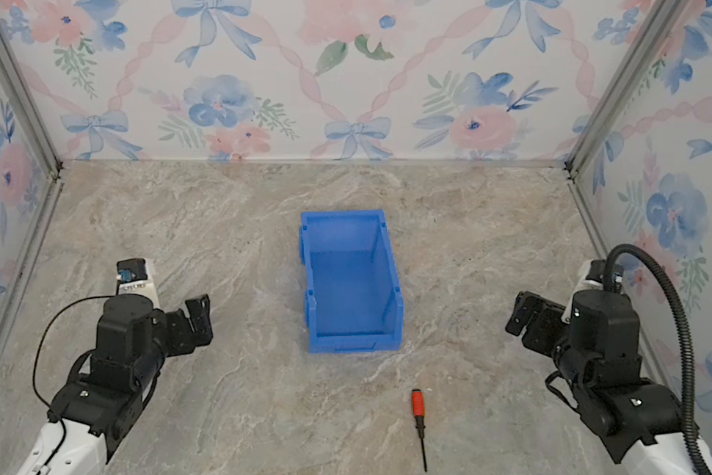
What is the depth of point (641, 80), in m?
1.044
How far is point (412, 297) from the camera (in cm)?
101.5
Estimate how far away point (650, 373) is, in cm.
94.2
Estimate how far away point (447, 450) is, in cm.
84.8
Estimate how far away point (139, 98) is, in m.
1.124
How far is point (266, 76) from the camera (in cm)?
109.0
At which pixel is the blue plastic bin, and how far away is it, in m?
(351, 287), 1.047 m
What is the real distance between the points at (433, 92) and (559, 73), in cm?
24.4
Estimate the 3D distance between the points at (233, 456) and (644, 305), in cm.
82.1
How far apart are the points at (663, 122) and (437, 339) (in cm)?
56.9
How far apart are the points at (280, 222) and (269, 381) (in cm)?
34.1
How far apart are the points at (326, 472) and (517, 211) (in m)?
0.663
